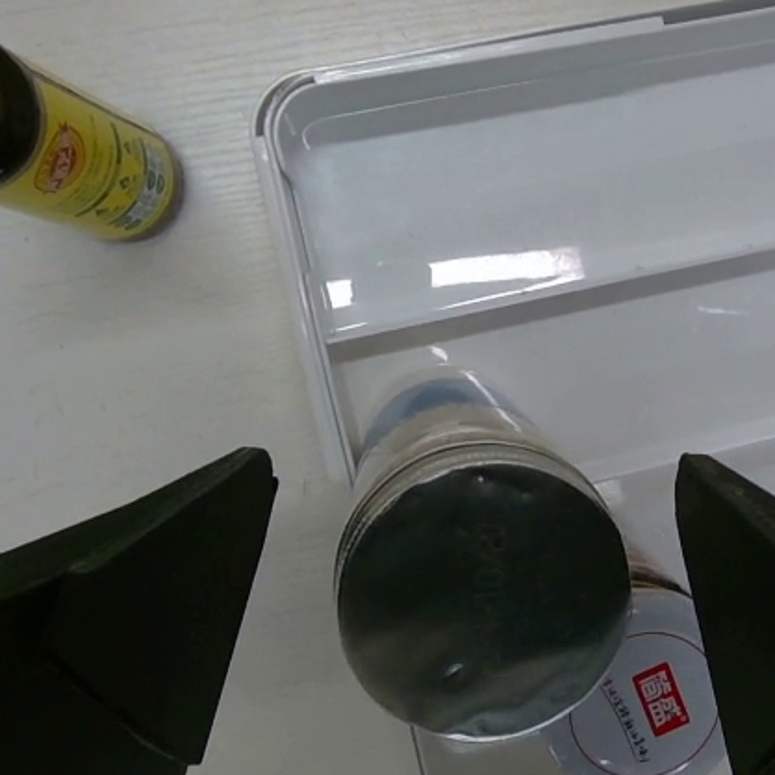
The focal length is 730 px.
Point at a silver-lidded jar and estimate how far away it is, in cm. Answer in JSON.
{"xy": [482, 573], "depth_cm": 13.5}
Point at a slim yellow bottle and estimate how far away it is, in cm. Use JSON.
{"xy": [13, 138], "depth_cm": 16.5}
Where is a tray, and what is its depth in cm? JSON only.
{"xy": [614, 217], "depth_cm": 28.4}
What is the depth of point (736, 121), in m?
0.286
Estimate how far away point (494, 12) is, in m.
0.277
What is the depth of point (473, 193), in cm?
27.6
